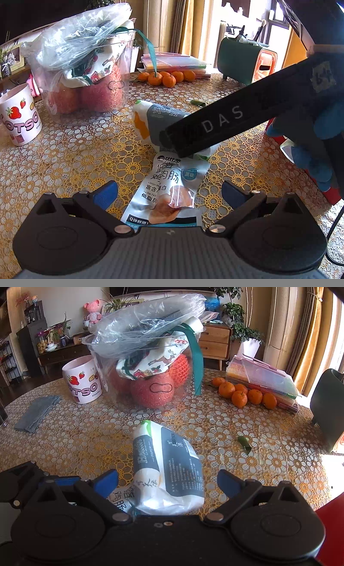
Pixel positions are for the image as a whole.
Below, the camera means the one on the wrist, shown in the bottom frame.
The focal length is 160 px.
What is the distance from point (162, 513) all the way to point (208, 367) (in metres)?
1.557

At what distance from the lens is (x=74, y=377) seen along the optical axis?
0.283 m

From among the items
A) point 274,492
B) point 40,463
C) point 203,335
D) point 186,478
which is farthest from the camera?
point 203,335

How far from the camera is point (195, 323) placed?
218mm

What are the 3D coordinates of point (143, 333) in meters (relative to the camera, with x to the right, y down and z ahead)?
(-0.041, -0.164, 0.225)

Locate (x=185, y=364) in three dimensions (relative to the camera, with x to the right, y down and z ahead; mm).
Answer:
(37, -147, 318)

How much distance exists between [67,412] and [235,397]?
376 mm

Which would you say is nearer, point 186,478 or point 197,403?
point 186,478

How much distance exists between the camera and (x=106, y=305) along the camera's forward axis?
1.317m

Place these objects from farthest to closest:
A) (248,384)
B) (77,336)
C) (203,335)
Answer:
(77,336) > (203,335) > (248,384)

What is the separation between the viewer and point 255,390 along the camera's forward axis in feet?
1.009

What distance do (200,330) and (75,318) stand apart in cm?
222.2

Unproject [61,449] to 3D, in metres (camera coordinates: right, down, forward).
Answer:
(-0.197, 0.029, 0.246)

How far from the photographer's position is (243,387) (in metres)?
0.315

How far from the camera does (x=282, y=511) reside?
50 millimetres

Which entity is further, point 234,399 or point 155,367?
point 234,399

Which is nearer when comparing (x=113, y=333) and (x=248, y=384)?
(x=113, y=333)

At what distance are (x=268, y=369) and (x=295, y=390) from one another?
0.094m

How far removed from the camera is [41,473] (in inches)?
5.34

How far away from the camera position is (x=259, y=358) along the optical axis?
1.349 meters

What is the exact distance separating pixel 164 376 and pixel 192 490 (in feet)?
0.658

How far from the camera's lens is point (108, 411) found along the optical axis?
31.2 centimetres

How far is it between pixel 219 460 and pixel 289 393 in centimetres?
24.4
